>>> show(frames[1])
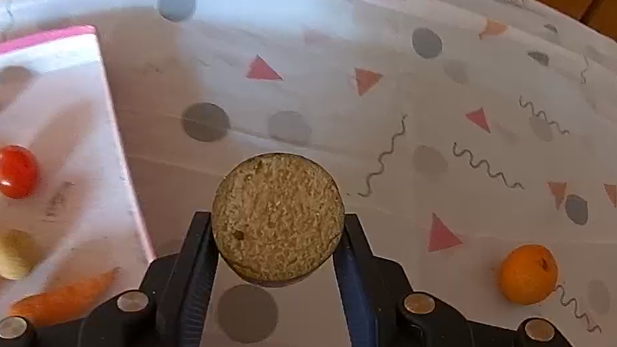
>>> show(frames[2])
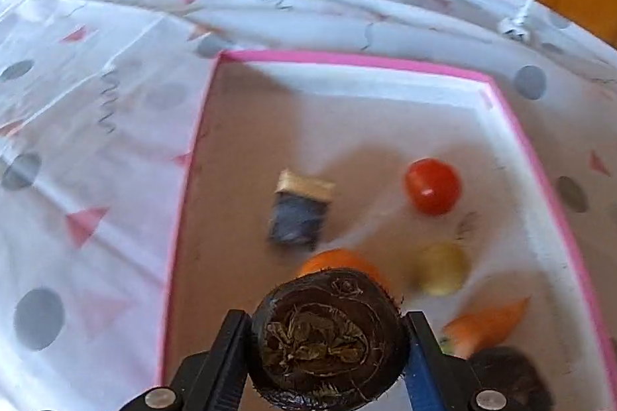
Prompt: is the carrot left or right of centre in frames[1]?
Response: Left.

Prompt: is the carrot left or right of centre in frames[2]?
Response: Right.

